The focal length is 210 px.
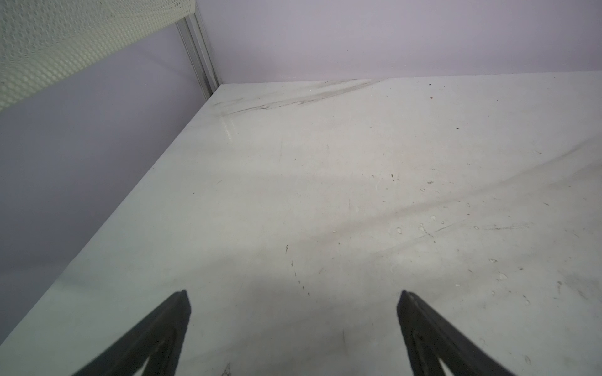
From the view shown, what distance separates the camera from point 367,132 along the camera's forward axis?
27.2cm

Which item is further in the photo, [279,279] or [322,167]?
[322,167]

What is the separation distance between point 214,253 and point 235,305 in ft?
0.161

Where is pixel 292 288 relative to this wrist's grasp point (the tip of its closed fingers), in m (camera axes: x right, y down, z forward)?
(-0.002, 0.022, 0.067)

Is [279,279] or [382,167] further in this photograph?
[382,167]

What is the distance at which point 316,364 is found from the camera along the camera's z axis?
0.429ft

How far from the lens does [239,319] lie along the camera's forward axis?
152mm

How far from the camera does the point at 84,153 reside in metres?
0.238

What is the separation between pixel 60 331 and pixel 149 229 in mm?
88

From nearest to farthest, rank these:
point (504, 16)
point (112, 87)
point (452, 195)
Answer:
point (452, 195) < point (112, 87) < point (504, 16)

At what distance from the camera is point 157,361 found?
0.080 m

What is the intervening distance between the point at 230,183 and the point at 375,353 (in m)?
0.194

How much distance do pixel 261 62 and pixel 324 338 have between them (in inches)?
17.08

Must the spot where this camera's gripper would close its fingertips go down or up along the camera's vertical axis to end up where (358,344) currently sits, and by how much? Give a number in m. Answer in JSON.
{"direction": "down", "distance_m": 0.044}

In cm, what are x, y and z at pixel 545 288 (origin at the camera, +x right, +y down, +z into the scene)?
(16.7, 6.5, 14.2)

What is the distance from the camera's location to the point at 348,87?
1.159ft

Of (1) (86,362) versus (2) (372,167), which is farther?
(2) (372,167)

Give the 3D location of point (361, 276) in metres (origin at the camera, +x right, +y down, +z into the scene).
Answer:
(0.050, 0.065, 0.160)

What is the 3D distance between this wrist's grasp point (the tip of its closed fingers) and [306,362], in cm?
6.5

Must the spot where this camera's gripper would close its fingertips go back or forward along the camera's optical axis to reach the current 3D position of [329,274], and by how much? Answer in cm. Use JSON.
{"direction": "forward", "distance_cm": 7.0}

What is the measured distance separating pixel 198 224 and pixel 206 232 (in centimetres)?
1.5

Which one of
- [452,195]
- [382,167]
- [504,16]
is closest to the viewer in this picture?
[452,195]

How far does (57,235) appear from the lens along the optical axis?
0.216 metres

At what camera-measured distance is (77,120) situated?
231 mm

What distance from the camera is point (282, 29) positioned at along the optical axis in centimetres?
37.3

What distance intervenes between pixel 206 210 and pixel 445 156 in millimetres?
261

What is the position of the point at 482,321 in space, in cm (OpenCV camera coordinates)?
(11.9, 8.1, 13.4)
